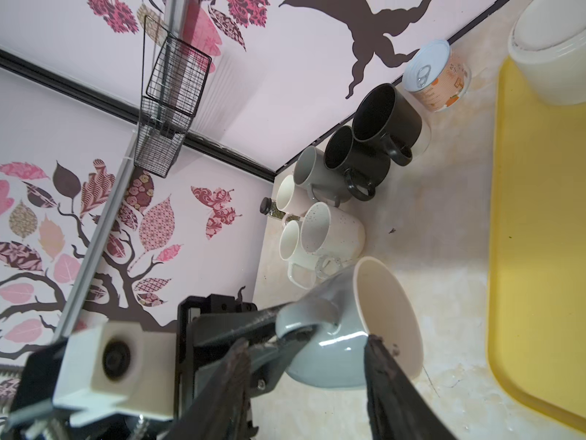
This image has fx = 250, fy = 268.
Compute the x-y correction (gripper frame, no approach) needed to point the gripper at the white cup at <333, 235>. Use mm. 49 mm to the right / 129 mm down.
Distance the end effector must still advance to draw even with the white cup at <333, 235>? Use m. 0.277 m.
